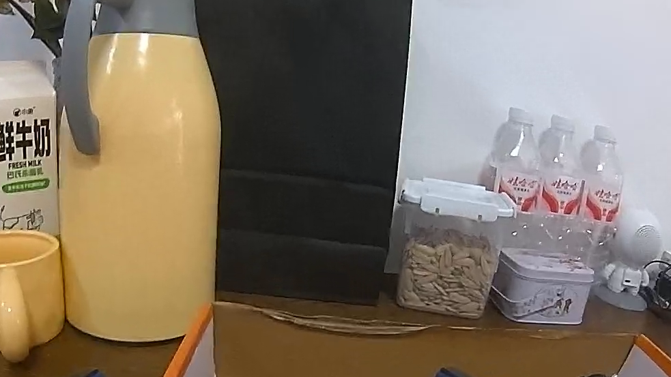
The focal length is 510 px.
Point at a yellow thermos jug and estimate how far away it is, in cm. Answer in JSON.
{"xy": [144, 174], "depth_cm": 37.7}
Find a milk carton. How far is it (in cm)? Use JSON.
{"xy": [21, 146], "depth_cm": 45.8}
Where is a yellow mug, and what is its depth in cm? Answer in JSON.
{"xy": [7, 290], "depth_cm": 33.3}
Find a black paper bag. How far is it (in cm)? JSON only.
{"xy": [308, 133], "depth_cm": 49.8}
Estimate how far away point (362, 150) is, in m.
0.493
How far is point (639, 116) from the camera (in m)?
0.550
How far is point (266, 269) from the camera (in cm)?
53.5
